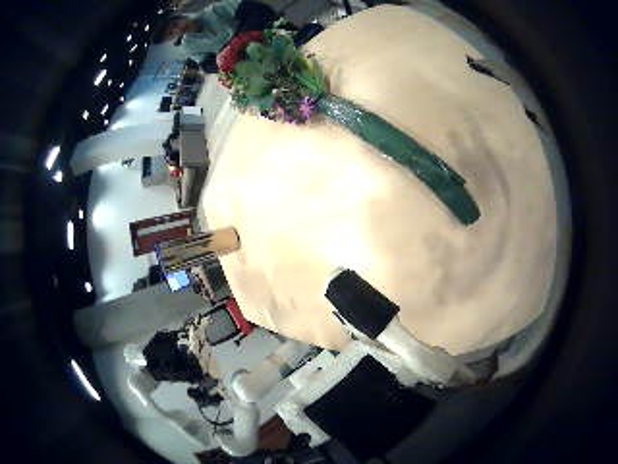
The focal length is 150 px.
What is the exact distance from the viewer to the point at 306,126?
257mm

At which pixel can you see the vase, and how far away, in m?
(199, 246), 0.408 m

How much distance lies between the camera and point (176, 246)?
359 millimetres

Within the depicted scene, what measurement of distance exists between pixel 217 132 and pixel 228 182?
230.6 centimetres

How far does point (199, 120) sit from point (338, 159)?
352.9 centimetres

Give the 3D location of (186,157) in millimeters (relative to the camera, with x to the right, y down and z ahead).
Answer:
(-2033, -1220, 1893)

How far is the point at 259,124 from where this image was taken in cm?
33.7

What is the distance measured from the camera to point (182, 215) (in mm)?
3058

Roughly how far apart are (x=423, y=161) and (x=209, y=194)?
832 millimetres

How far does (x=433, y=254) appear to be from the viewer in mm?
169

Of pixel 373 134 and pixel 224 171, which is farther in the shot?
pixel 224 171

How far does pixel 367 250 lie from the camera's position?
0.236m

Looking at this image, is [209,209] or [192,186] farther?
[192,186]

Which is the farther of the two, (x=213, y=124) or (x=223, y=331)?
(x=213, y=124)

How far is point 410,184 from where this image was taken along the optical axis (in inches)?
6.89

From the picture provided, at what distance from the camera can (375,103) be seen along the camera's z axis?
6.66 inches

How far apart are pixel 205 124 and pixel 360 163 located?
11.654 feet

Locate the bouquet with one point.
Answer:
(280, 78)

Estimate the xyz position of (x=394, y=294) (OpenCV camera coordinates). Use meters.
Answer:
(0.156, 0.115, 0.217)
